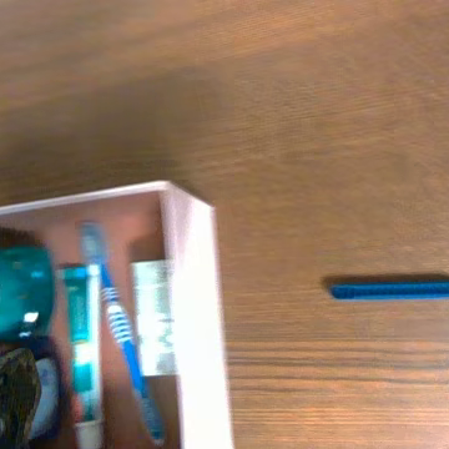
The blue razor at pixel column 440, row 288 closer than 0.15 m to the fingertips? No.
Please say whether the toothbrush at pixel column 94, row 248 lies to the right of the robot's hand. No.
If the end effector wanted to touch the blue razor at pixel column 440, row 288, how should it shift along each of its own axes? Right by 0.146 m / down by 0.088 m / forward by 0.167 m.
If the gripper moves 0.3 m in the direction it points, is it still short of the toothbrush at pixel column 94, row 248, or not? No.
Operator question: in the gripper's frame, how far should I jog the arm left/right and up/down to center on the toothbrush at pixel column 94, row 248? Left by 0.119 m / down by 0.094 m.
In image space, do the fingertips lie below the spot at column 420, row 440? No.
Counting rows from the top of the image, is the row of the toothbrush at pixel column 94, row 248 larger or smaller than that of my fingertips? Smaller.
